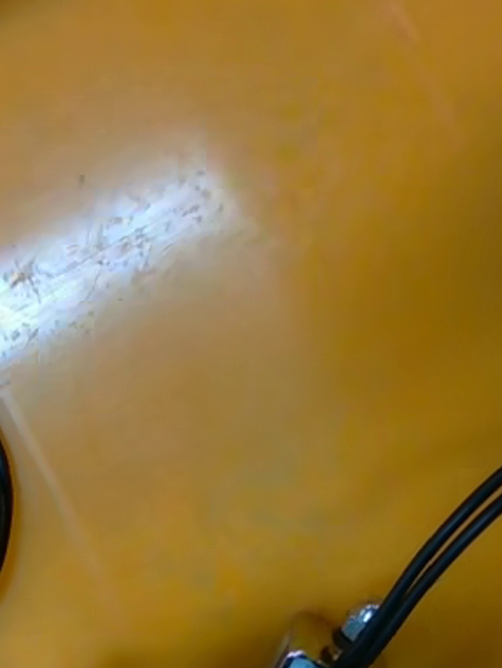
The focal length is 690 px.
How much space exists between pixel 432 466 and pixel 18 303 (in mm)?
65

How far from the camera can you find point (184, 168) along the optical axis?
0.10m

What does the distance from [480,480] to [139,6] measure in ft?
0.27

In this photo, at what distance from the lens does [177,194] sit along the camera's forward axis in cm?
10.0

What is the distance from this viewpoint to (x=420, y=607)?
9.9 cm

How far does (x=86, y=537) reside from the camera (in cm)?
10.4

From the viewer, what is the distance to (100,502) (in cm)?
10.4

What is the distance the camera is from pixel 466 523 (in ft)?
0.32

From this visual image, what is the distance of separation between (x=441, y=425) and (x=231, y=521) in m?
0.03

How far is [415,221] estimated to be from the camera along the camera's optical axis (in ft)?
0.32

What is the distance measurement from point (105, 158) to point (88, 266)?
0.051 feet

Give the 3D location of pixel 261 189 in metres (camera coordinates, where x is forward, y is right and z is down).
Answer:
(0.099, 0.002, -0.020)

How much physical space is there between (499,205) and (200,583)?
0.230ft

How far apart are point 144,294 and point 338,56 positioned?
4.2cm

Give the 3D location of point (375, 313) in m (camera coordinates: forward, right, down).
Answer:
(0.098, 0.018, -0.003)

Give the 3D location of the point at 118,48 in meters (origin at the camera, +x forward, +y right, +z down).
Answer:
(0.100, -0.018, -0.040)

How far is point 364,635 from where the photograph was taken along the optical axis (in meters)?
0.10

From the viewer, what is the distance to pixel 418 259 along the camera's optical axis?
97mm
